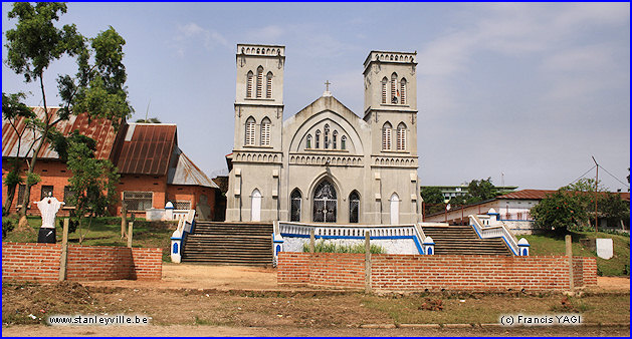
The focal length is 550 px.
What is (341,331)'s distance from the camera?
9.26 meters

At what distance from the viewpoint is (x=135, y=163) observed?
111ft

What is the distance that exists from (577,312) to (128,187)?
91.6ft

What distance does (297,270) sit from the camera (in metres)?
14.0

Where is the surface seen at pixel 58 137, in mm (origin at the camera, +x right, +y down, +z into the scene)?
(-12749, -1569, 27484)

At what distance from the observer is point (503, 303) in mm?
11898

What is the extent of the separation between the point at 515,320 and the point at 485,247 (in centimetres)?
1579

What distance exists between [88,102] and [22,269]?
14448 mm

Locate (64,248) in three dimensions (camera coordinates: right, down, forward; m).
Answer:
(-5.61, 1.76, 12.38)

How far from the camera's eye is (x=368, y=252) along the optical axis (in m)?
12.9

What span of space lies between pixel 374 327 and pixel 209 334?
284cm

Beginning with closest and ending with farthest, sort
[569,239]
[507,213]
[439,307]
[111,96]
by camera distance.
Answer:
[439,307] < [569,239] < [111,96] < [507,213]

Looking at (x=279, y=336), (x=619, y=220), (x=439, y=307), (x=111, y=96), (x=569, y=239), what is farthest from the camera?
(x=619, y=220)

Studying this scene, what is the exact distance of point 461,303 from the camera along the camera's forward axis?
11898 mm

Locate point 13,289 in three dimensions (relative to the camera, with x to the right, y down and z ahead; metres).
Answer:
(-6.18, 2.45, 11.33)

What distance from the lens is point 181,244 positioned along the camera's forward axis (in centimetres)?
2244

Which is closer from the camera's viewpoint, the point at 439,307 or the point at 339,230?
the point at 439,307

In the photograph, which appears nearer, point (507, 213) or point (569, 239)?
point (569, 239)

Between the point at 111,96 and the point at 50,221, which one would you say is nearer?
the point at 50,221

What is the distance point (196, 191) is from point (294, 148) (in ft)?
22.2

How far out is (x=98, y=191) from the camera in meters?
24.1

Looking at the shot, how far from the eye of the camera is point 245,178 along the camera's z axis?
1288 inches

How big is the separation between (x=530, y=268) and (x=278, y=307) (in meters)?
6.20
